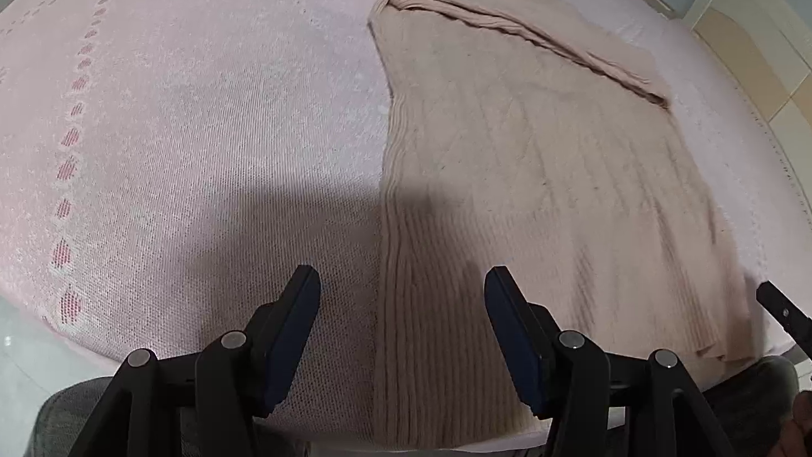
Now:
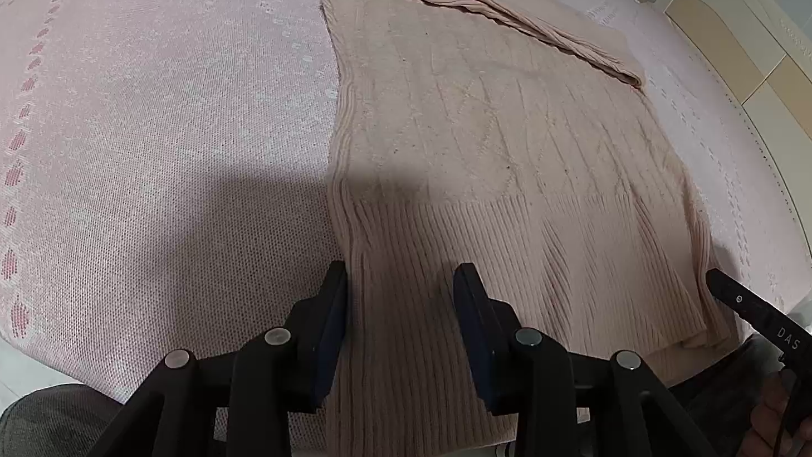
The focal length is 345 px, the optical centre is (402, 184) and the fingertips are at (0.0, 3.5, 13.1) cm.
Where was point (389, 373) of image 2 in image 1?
[434, 365]
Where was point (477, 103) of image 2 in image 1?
[516, 122]
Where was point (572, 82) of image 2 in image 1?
[603, 102]
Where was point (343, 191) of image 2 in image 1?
[396, 201]
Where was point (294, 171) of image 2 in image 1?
[353, 180]
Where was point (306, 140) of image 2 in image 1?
[362, 153]
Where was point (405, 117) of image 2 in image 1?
[451, 135]
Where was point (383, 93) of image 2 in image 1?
[431, 112]
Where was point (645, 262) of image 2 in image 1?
[667, 275]
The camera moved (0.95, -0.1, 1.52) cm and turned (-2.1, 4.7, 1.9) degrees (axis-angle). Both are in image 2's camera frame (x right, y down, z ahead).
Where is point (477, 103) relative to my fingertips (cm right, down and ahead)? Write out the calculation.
In image 1: (516, 122)
Lens distortion: small
Without the rotation = (516, 122) rotated by (2.1, -4.7, -1.9) degrees = (484, 107)
Parallax in x = 484 - 477 = 7 px, too small to triangulate
Depth ≈ 19.5 cm
Right of the camera ≈ 4.4 cm
Down from the camera ≈ -4.8 cm
Offset = (right, down, depth) - fingertips = (4.4, -4.8, 19.5) - (0.0, 3.5, 13.1) = (4.4, -8.3, 6.4) cm
Would closing now pinch that exact spot? no
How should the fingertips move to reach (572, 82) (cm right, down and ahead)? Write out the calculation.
In image 1: (603, 102)
Lens distortion: too large to triangulate
Depth ≈ 26.1 cm
Right of the camera ≈ 14.7 cm
Down from the camera ≈ -8.8 cm
Offset = (right, down, depth) - fingertips = (14.7, -8.8, 26.1) - (0.0, 3.5, 13.1) = (14.7, -12.3, 13.0) cm
Would closing now pinch that exact spot? no
